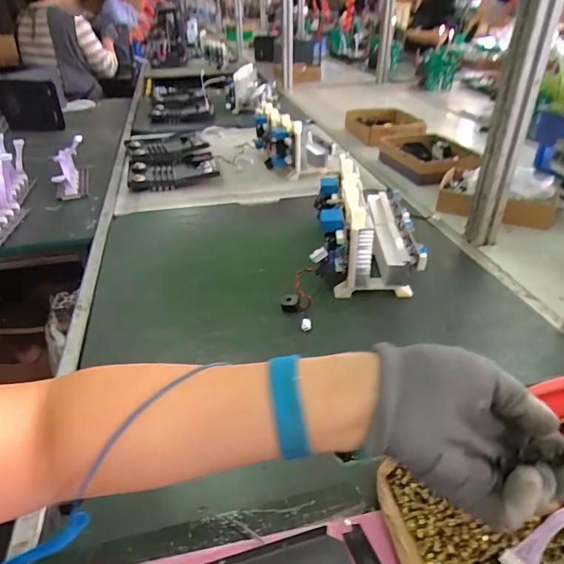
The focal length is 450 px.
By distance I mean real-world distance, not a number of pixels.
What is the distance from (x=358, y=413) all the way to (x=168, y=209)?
73.8cm

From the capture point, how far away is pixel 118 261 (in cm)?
76.5

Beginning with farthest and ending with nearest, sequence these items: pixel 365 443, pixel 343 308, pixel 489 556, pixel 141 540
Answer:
pixel 343 308 > pixel 141 540 > pixel 489 556 > pixel 365 443

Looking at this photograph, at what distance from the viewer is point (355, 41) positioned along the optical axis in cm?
256.9

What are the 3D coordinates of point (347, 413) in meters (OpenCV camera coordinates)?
(0.037, 0.075, 0.254)

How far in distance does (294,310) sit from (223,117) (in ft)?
3.45

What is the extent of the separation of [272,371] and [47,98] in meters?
1.59

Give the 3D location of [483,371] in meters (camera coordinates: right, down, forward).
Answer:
(0.118, 0.052, 0.262)

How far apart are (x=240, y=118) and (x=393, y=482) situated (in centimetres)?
131.1

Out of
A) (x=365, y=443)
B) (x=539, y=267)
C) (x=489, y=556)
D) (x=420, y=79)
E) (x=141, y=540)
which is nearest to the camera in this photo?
(x=365, y=443)

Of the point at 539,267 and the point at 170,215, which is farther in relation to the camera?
the point at 170,215

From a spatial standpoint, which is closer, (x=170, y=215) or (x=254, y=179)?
(x=170, y=215)

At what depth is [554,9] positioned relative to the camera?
56.3 centimetres

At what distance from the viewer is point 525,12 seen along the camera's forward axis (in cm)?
57.7

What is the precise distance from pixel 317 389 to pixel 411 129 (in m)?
1.09

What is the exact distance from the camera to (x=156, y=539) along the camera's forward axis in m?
0.37

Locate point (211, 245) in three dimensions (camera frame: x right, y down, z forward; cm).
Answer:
(-13.1, -6.8, 82.9)

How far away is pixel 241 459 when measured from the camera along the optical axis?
0.927 ft

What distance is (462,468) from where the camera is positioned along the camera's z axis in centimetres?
25.5

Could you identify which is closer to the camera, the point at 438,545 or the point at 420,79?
the point at 438,545

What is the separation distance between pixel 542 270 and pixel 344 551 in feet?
1.94

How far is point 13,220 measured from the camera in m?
0.88

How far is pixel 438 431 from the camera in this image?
10.00 inches
